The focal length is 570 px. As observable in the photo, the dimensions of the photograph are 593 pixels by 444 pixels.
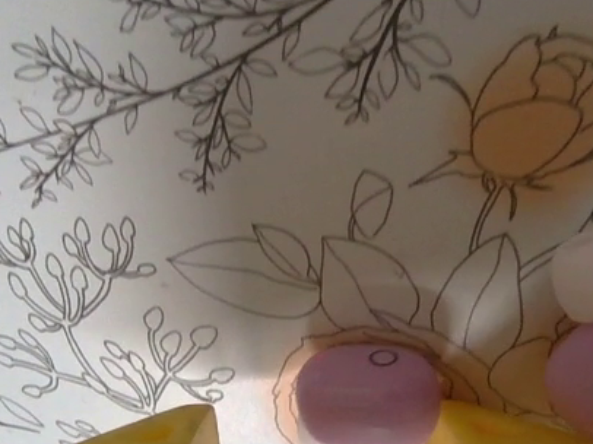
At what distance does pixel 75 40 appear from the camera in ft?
0.272

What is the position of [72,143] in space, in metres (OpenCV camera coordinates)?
(-0.036, -0.012, 0.091)

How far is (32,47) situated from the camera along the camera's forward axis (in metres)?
0.086

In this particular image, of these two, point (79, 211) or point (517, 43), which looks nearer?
point (517, 43)

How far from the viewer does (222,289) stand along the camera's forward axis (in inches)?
3.73

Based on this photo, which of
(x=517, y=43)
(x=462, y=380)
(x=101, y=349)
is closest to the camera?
(x=517, y=43)

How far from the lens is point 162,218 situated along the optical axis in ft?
0.302

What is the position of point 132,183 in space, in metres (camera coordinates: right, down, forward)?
(-0.026, -0.006, 0.091)

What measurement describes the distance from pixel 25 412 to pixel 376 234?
0.093 metres

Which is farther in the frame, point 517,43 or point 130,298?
point 130,298

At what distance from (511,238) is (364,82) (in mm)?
29

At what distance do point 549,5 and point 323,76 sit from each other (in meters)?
0.028

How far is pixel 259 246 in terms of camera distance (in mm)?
89

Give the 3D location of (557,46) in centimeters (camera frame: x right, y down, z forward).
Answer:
(3.0, -2.0, 6.4)

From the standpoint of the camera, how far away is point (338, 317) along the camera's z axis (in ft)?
0.295

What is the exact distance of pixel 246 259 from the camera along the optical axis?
0.090 metres

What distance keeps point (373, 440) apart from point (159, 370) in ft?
0.143

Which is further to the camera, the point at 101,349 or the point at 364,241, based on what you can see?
the point at 101,349

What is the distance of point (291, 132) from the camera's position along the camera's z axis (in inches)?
3.10

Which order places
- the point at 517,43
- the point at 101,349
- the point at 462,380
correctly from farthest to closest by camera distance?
the point at 101,349
the point at 462,380
the point at 517,43

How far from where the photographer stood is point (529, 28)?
6.4 cm
